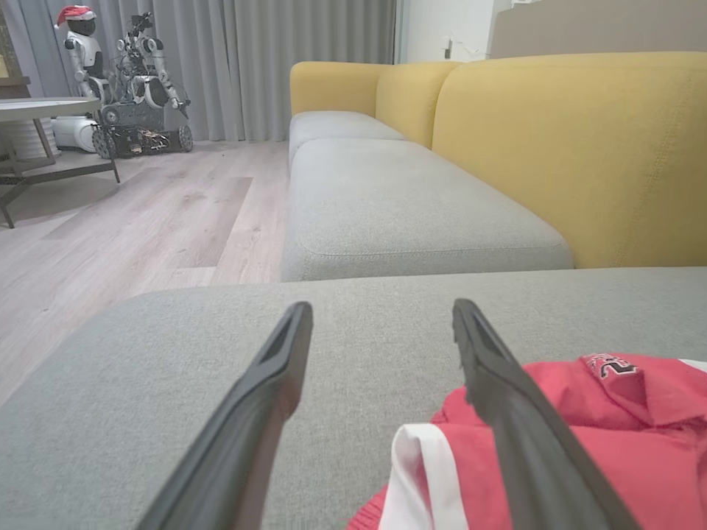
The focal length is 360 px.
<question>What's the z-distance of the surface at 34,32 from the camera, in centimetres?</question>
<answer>302.9</answer>
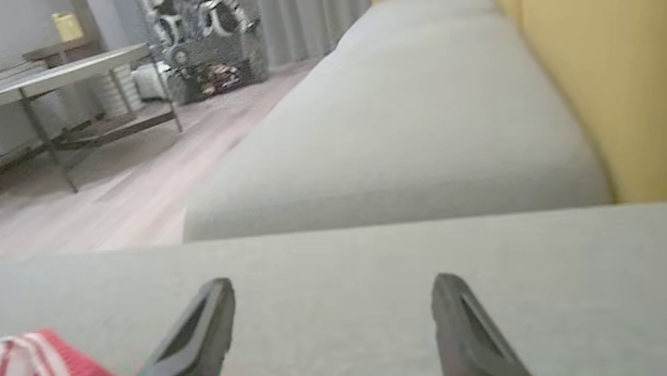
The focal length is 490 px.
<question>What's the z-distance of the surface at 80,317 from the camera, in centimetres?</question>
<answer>39.3</answer>
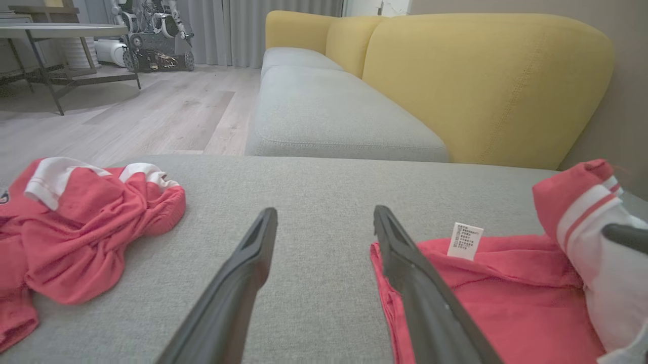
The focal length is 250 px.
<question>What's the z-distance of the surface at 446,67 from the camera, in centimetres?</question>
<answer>78.0</answer>
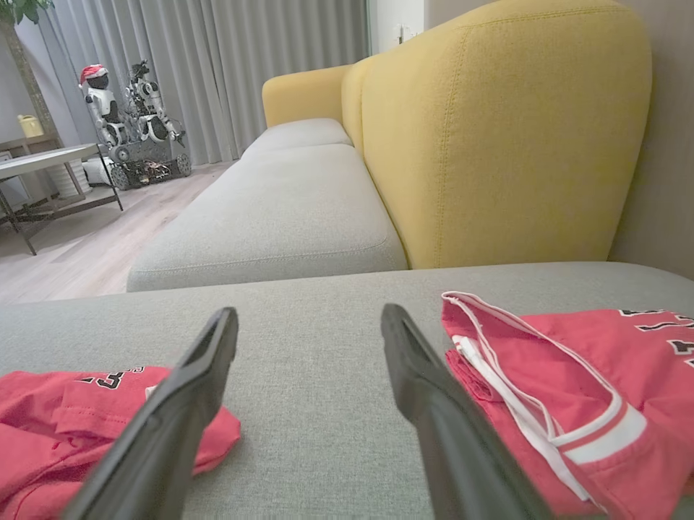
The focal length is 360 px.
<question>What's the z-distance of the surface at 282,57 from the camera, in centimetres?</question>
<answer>342.9</answer>
